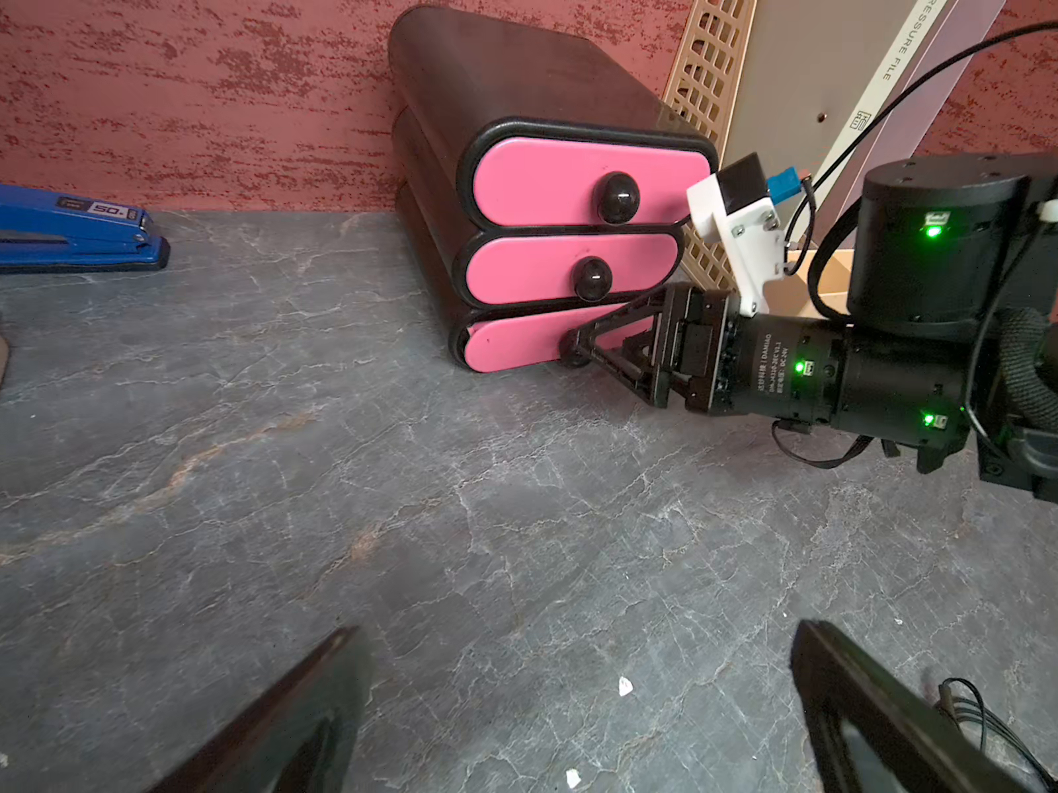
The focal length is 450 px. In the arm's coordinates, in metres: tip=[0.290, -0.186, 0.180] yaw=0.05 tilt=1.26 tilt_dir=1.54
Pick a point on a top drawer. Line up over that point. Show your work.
Top drawer: pixel (537, 117)
Going straight down, the gripper lands at: (491, 764)
Error right in the picture ≈ -0.032 m (measured parallel to the ground, though from here the point appears right of the landing spot)
Error up in the picture ≈ 0.245 m
Picture right, in the arm's axes = (cos(yaw), sin(yaw)) = (cos(0.05), sin(0.05)) = (0.999, 0.050)
Picture up, in the arm's axes = (-sin(yaw), cos(yaw)) = (-0.050, 0.999)
Move = error right * picture right + error up * picture up = -0.032 * (0.999, 0.050) + 0.245 * (-0.050, 0.999) = (-0.044, 0.243) m
Goal = tip + move = (0.290, -0.186) + (-0.044, 0.243) = (0.246, 0.057) m
Length of the move = sqrt((-0.044)^2 + 0.243^2) = 0.247 m
Lined up to begin with (within 0.02 m)? 0.247 >= 0.02, so no
